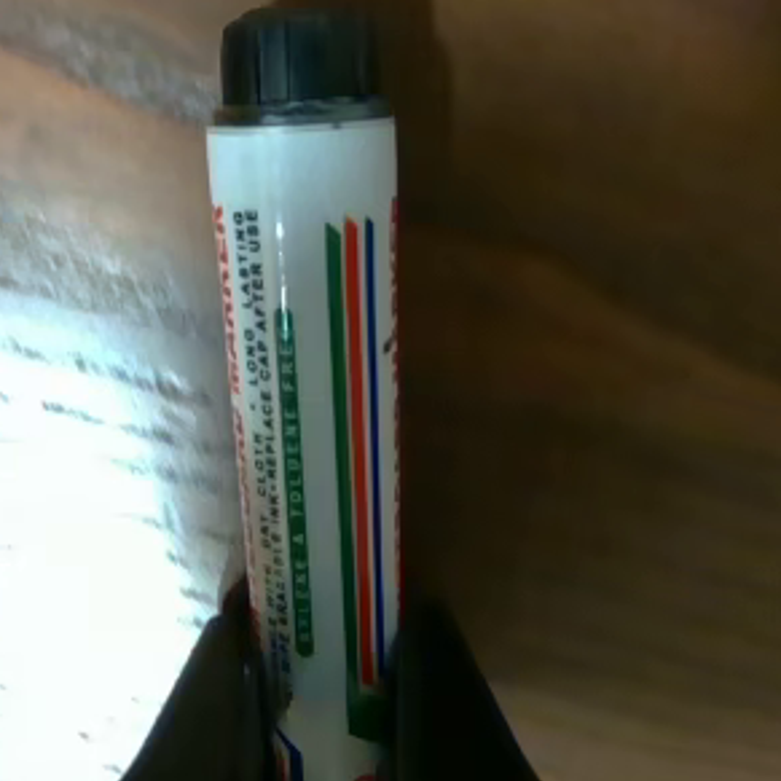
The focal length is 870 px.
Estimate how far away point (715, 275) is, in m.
0.086
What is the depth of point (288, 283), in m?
0.069
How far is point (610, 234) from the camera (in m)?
0.086
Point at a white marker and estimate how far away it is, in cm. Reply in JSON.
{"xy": [301, 135], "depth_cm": 6.6}
